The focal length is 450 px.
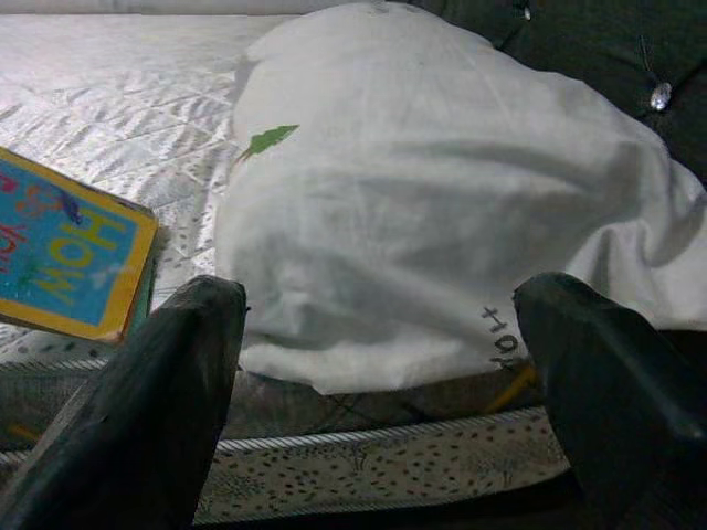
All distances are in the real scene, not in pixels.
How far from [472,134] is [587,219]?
9.2 cm

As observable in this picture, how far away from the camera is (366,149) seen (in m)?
0.298

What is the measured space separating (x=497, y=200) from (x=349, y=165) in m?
0.097

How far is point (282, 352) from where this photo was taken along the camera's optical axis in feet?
1.008

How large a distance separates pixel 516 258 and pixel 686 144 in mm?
142

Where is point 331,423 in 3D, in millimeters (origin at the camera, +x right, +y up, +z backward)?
(-17, -123, -343)

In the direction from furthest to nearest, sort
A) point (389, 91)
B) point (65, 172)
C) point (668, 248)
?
point (65, 172)
point (389, 91)
point (668, 248)

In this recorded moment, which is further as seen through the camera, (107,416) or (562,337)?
(562,337)

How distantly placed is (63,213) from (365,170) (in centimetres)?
26.8

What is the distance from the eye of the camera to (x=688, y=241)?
0.278 meters

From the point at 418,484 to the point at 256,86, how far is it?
0.410 metres

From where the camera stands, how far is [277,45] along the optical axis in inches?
20.65

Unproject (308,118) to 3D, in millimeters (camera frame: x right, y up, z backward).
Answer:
(-33, 105, -331)

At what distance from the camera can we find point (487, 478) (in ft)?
1.387

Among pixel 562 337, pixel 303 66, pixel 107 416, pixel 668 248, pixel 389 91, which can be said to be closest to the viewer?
pixel 107 416

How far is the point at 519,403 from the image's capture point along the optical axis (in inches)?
14.07

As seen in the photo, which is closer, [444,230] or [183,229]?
[444,230]

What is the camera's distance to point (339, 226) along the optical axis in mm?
290

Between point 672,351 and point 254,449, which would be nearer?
point 672,351

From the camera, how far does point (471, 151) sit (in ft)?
0.943

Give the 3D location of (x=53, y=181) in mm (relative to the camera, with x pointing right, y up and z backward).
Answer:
(-261, 70, -390)

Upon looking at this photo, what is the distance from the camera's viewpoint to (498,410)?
357 mm

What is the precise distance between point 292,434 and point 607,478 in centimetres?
30.3
